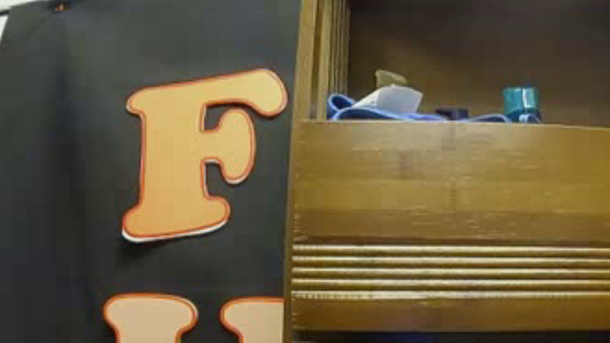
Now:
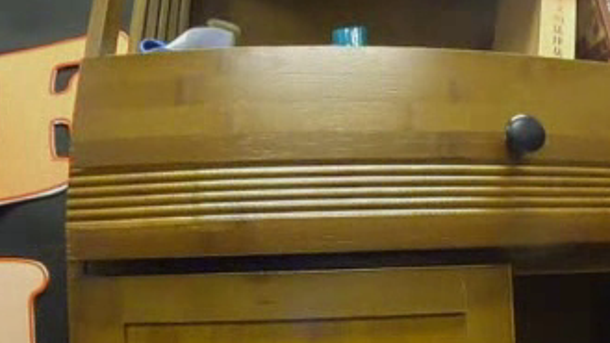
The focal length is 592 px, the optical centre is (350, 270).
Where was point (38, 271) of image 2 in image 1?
[187, 309]
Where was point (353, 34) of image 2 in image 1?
[524, 94]
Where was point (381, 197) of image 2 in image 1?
[596, 278]
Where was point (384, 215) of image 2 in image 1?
[599, 296]
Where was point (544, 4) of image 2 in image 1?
out of view
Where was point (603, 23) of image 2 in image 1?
out of view
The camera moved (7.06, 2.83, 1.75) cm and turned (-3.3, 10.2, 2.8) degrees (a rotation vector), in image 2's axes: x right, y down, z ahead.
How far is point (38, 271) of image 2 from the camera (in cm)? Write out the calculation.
Same point in image 1: (187, 309)
Lens distortion: too large to triangulate
Depth ≈ 72.4 cm
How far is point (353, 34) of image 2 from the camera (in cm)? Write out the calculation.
Same point in image 1: (524, 94)
Lens distortion: too large to triangulate
Depth ≈ 62.3 cm
